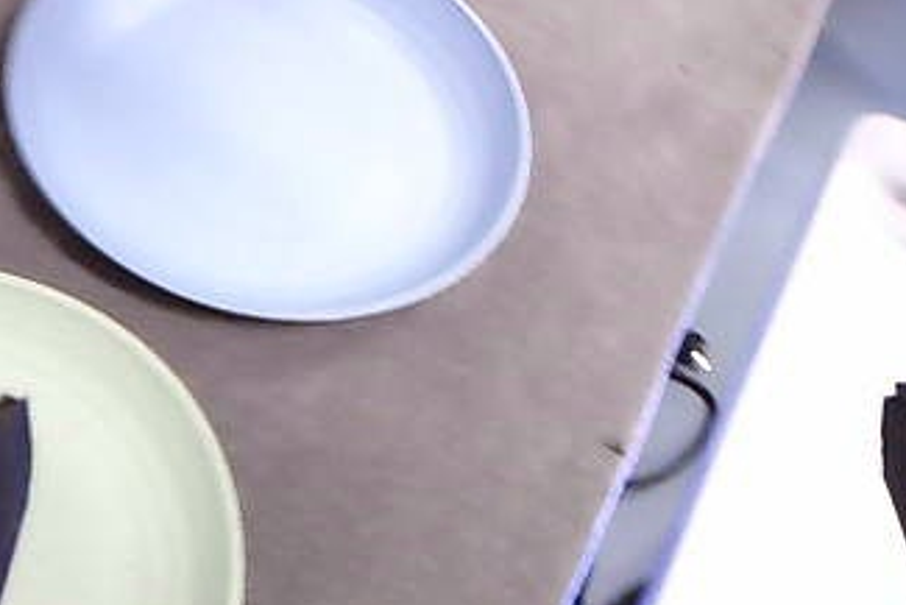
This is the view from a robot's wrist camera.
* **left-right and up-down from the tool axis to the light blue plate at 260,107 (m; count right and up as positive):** -0.080, -0.080
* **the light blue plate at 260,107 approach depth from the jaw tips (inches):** 14.6
